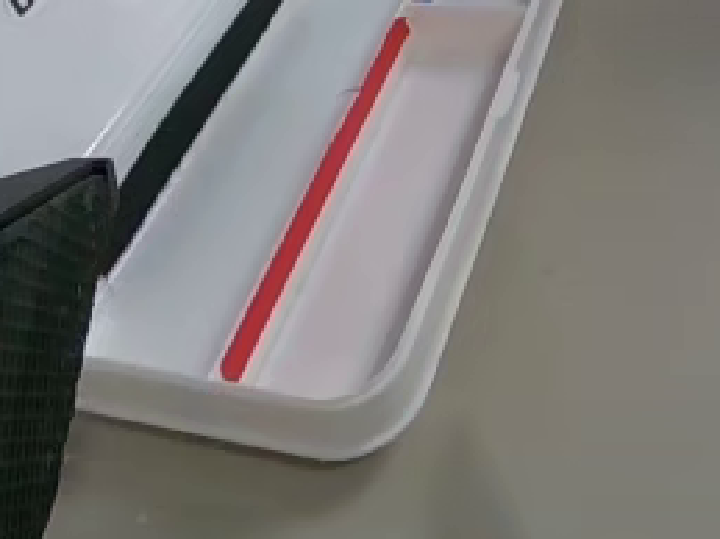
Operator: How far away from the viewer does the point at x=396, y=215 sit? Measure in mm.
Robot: about 259 mm
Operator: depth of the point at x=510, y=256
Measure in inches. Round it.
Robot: about 10 in
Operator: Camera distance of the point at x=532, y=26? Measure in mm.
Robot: about 270 mm
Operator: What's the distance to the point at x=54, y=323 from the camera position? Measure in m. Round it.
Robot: about 0.09 m
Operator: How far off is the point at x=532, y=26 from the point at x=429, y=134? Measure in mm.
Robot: about 38 mm
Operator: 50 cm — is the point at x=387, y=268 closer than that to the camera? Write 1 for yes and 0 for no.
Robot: 1
